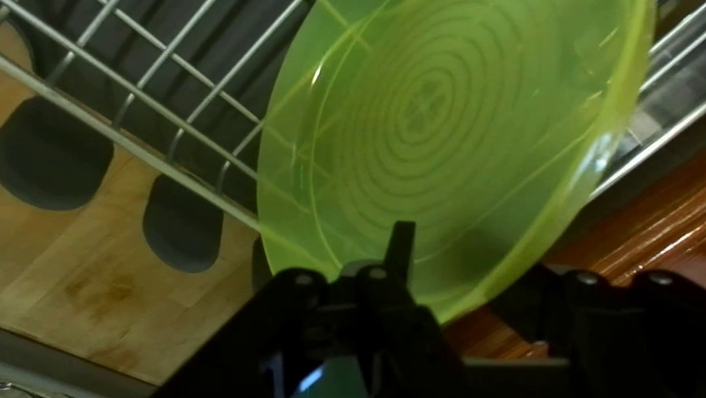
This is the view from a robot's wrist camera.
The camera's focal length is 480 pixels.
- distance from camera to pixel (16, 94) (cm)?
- Somewhere near 28.6 cm.
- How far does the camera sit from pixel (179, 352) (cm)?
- About 44.5 cm from the camera.
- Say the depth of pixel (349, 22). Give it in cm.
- It's about 25.2 cm away.
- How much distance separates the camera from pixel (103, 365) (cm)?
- Roughly 42.9 cm from the viewpoint.
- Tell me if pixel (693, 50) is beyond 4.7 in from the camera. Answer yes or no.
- yes
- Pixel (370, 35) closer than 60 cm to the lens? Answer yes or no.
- yes
